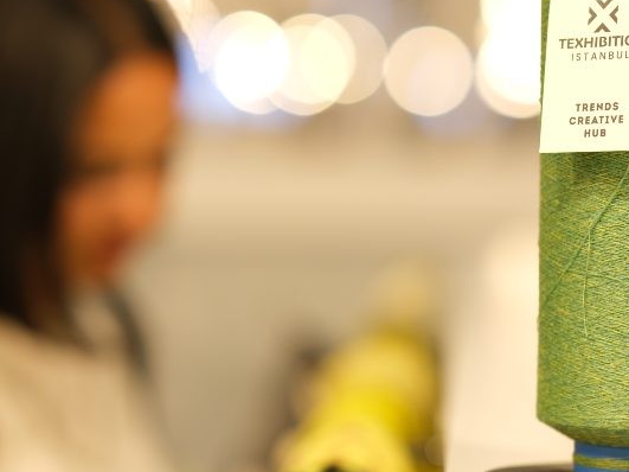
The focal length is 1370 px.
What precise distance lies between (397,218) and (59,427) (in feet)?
6.73

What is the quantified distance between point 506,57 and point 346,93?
0.49m

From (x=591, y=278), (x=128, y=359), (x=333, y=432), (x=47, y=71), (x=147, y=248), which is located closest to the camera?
(x=591, y=278)

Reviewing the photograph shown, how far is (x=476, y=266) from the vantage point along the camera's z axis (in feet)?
8.25

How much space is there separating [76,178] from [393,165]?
2.25 m

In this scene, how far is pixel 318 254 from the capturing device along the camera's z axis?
402cm

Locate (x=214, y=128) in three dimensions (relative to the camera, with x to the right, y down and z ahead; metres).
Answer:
(-0.30, -0.33, 4.15)

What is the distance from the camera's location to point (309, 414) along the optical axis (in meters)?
1.86

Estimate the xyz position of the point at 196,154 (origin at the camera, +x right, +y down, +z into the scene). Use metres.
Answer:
(-0.35, -0.24, 4.09)

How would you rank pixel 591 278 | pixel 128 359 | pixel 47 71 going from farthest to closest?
pixel 128 359, pixel 47 71, pixel 591 278

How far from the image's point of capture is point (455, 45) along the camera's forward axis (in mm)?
4106

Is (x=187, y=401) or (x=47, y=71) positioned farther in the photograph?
(x=187, y=401)

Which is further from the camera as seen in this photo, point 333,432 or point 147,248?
point 147,248

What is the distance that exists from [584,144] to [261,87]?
11.7ft

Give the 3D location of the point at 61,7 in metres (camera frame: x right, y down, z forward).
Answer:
(-0.35, -0.32, 1.91)

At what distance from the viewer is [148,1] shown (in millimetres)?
2039

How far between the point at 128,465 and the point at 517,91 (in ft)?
7.45

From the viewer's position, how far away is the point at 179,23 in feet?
13.4

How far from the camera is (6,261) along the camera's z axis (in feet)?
6.29

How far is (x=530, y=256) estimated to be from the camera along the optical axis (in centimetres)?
230

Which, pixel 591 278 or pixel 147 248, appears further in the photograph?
pixel 147 248

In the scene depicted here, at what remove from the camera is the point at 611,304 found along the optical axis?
2.17ft

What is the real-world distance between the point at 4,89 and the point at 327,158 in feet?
7.55
